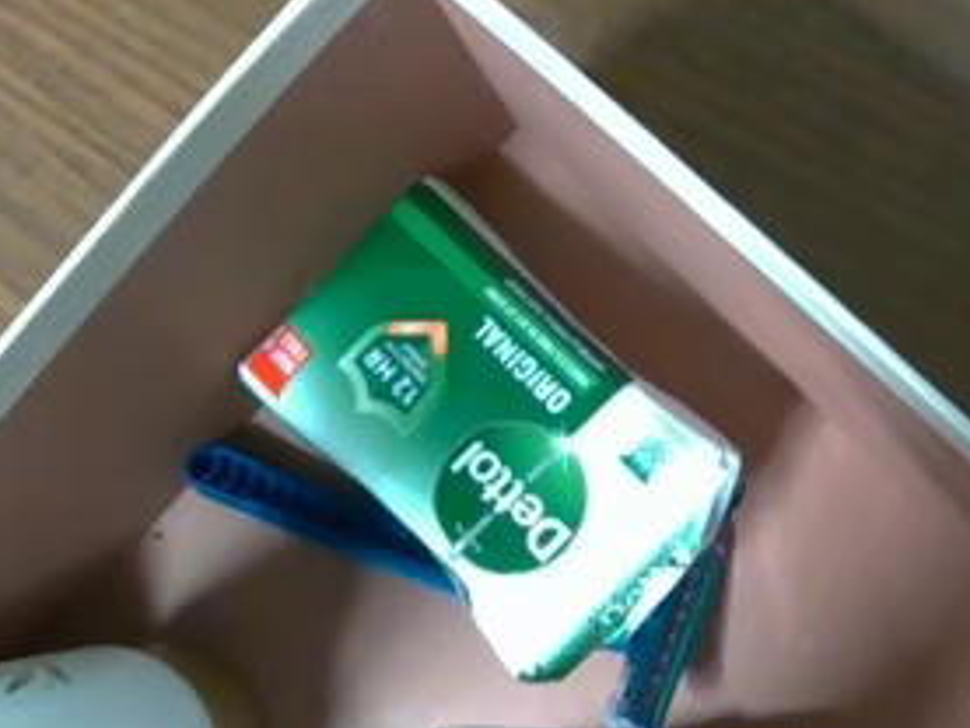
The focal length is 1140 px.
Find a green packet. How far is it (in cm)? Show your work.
Location: (548, 470)
Opposite edges: (330, 280), (662, 597)
Size in pixels = √((662 - 330)² + (597 - 280)²) = 459 px
Real size ≈ 8.7 cm
Distance from the camera = focal length × real size / size in pixels = 1140 × 8.7 / 459 = 21.6 cm
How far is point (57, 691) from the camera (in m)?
0.195
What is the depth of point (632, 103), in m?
0.239
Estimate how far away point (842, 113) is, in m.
0.229
